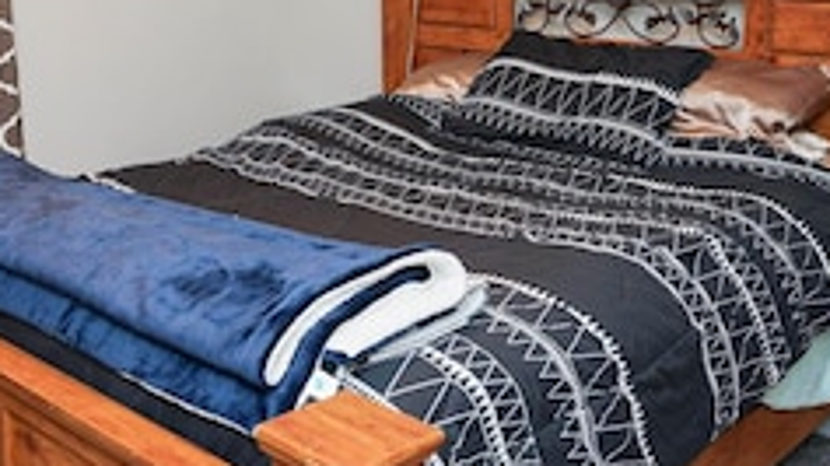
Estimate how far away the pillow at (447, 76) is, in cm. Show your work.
Edges: (393, 93), (489, 57)
Actual span ≈ 31.7 cm
Apparent span = sqrt((489 - 393)^2 + (93 - 57)^2) = 103 px
Focal length ≈ 1090 px
Depth = focal length * actual span / apparent span = 1090 * 31.7 / 103 = 335.5 cm
